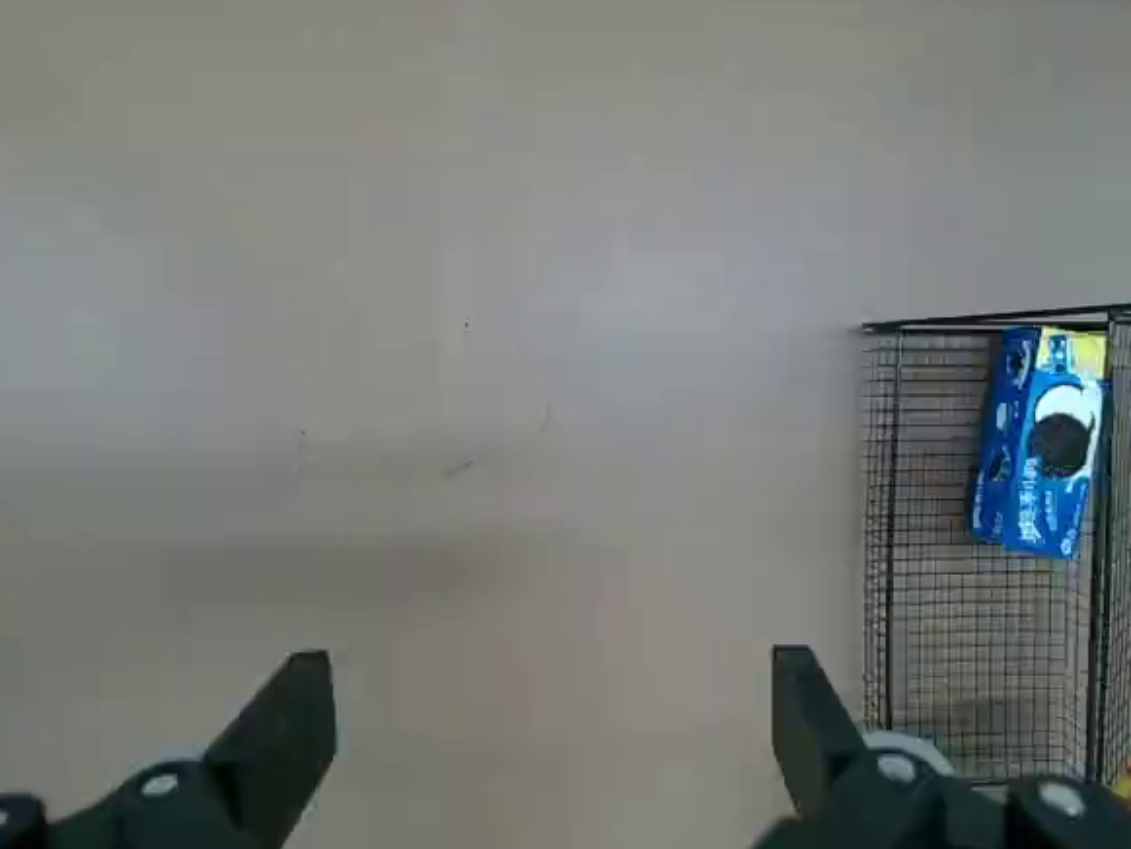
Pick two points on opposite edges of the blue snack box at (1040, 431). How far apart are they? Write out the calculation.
Real size ≈ 17.0 cm
Edges: (1021, 549), (1058, 330)
Size in pixels = √((1058 - 1021)² + (549 - 330)²) = 222 px
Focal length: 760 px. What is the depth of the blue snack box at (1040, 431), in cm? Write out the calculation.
Depth = focal length · real size / size in pixels = 760 · 17.0 / 222 = 58.2 cm
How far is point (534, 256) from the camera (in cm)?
60.4
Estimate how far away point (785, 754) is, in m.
0.130
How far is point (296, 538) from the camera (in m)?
0.599
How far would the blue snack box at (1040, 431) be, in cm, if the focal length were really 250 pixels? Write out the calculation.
Depth = focal length · real size / size in pixels = 250 · 17.0 / 222 = 19.1 cm
